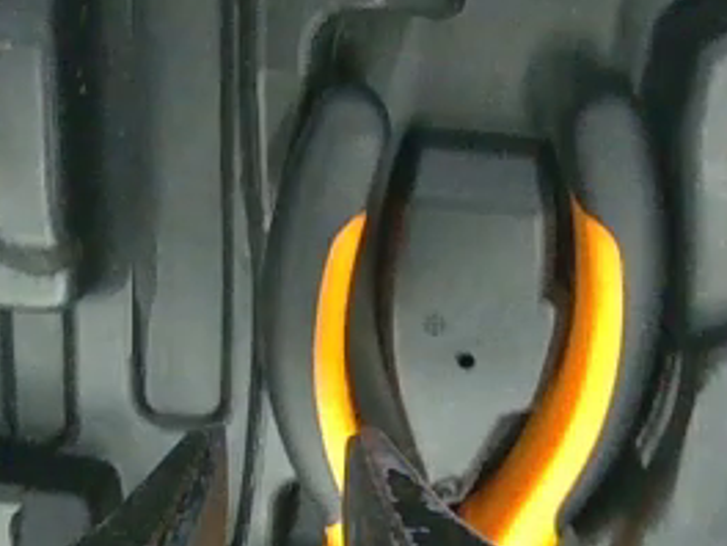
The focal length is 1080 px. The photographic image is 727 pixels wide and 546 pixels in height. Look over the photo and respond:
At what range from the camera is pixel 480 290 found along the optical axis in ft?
0.53

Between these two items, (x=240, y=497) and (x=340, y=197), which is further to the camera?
(x=240, y=497)

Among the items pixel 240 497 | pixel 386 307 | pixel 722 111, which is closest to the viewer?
pixel 722 111

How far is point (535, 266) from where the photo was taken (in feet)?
0.52

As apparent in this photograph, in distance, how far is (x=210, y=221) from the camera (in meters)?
0.17

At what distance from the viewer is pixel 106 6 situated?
0.15 m

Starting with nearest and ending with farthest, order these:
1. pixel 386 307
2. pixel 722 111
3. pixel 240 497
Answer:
pixel 722 111
pixel 386 307
pixel 240 497

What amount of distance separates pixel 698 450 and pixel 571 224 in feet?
0.12

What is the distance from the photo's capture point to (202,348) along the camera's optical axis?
0.589ft

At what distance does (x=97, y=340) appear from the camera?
18.0cm

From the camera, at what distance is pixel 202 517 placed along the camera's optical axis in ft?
0.36

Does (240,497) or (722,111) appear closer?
(722,111)

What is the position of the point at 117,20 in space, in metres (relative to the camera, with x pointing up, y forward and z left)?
(0.037, 0.156, 0.036)

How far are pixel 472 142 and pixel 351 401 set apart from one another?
0.04 meters

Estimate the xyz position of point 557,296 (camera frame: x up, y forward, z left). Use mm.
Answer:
(-4, 161, -28)

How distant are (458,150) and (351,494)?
57 millimetres

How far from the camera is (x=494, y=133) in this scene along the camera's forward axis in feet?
0.53

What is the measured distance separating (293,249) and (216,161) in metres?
0.02

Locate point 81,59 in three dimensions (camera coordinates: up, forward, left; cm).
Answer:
(3.0, 15.2, 4.0)

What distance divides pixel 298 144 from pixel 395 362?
38mm

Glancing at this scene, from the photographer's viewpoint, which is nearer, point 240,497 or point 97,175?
point 97,175

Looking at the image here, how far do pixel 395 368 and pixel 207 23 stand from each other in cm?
5.9

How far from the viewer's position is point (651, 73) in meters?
0.15
